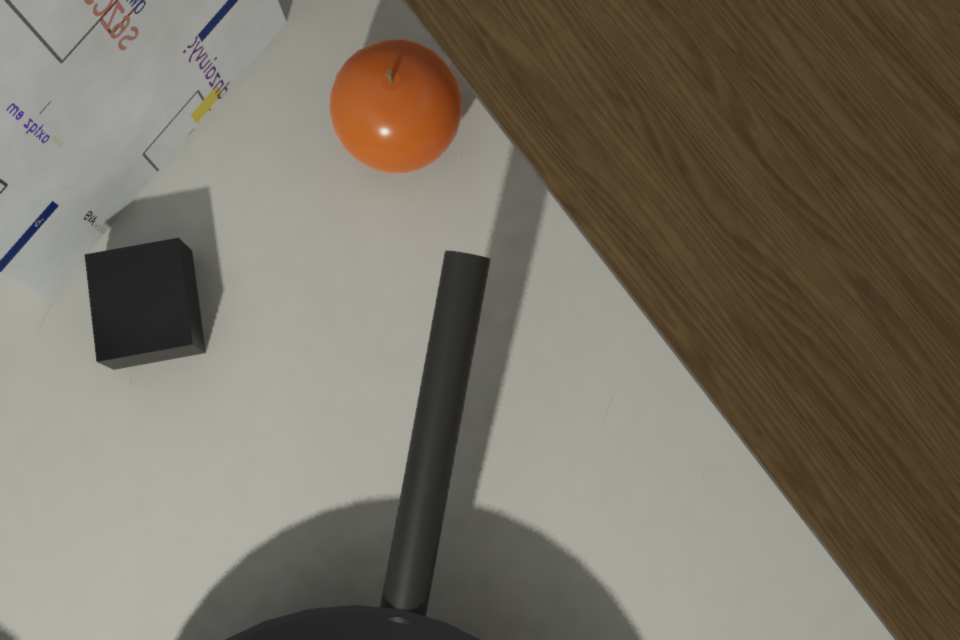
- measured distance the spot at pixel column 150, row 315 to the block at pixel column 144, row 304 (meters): 0.007
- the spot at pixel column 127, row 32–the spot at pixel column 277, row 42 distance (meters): 0.130
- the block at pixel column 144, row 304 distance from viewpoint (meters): 0.530
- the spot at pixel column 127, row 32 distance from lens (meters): 0.467
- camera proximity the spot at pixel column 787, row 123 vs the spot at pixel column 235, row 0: spot at pixel column 235, row 0
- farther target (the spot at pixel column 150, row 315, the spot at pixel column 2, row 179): spot at pixel column 150, row 315
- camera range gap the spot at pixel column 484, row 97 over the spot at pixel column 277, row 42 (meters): 0.840
